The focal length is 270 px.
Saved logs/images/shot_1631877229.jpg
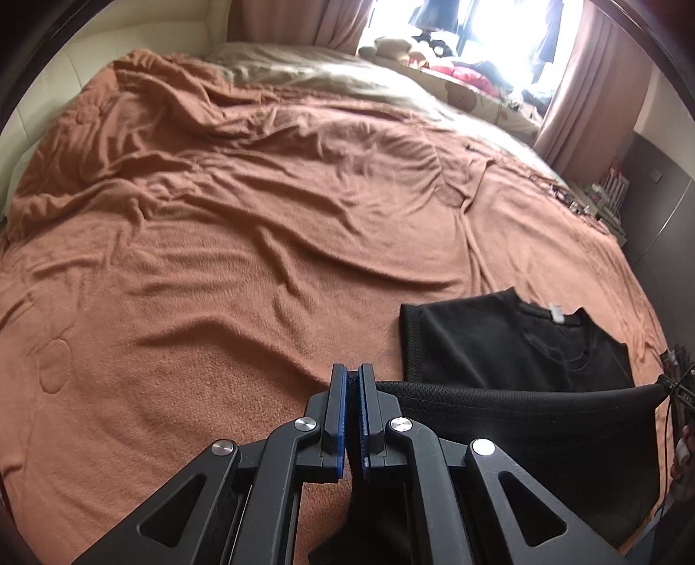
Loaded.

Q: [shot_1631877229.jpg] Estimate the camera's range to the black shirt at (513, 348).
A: 20.3 centimeters
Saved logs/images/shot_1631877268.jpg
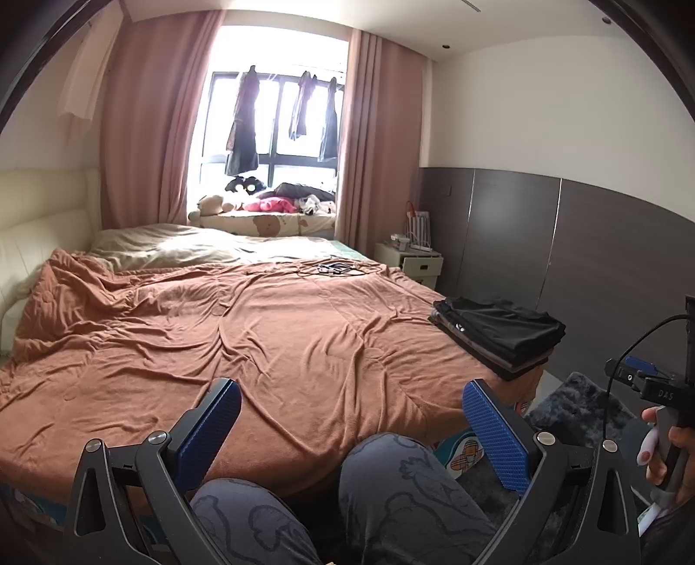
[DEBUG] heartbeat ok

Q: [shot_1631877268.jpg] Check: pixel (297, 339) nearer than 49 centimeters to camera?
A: No
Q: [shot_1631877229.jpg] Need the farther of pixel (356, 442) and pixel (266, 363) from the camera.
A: Pixel (266, 363)
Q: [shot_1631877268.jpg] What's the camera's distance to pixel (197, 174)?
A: 158.6 centimeters
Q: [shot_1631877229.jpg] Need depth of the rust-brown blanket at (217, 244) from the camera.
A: 22.2 centimeters
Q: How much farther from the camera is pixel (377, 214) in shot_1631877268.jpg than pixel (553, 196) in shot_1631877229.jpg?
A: 149.6 centimeters
